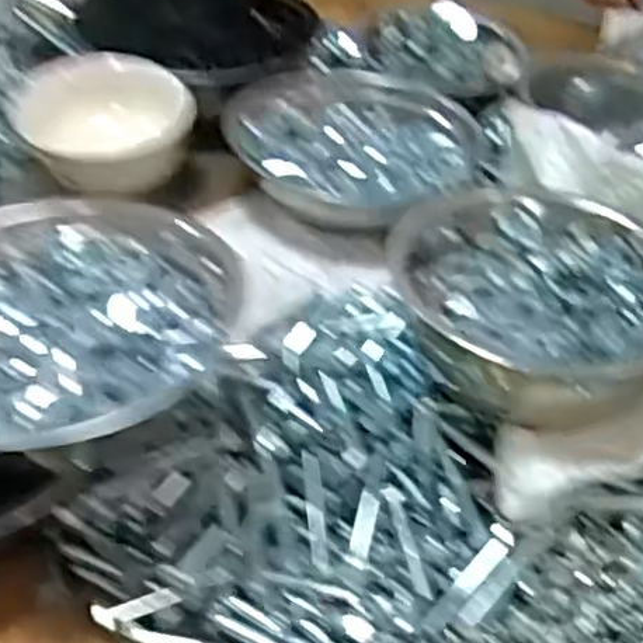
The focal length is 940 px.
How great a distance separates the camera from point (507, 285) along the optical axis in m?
0.54

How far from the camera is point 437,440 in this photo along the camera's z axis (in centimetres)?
53.5

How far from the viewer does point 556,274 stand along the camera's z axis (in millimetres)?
548

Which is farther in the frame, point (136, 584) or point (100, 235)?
point (100, 235)

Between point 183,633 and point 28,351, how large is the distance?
18.0 centimetres

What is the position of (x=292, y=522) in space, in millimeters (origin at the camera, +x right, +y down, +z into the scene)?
(-16, 115, 527)

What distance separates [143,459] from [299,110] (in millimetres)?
478

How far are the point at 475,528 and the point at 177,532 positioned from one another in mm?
168

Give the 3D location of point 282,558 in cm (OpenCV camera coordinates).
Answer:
(-2.1, 13.4, 52.2)

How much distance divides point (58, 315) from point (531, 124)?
32.4cm

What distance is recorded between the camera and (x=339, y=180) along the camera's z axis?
0.85m

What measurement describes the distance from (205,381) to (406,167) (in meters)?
0.35

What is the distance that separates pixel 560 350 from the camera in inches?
20.40

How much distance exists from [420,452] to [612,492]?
0.11m

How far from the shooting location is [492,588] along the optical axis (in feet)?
1.62

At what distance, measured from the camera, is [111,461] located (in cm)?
54.5

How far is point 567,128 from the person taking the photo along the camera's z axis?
61.6 centimetres

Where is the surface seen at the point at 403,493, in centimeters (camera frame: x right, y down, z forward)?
(4.7, 9.9, 53.0)

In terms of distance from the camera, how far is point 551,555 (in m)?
0.49
